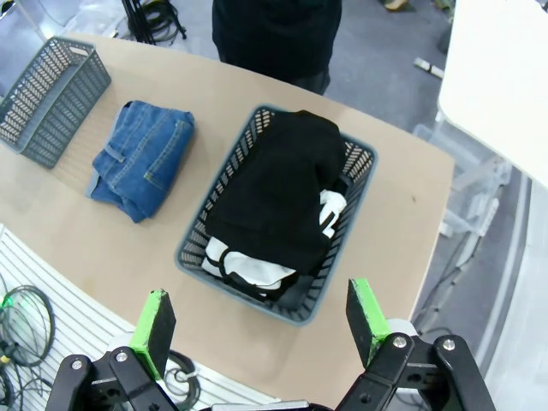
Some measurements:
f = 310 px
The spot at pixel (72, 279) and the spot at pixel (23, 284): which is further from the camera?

That's the spot at pixel (23, 284).

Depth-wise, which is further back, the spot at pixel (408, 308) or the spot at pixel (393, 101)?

Farther: the spot at pixel (393, 101)

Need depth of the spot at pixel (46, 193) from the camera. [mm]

599 millimeters, roughly.

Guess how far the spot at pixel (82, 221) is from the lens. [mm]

Somewhere near 582 millimeters.

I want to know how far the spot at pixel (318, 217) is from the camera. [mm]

422 millimeters or so.

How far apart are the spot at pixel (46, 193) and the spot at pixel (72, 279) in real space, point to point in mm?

Best guess: 224 millimeters.

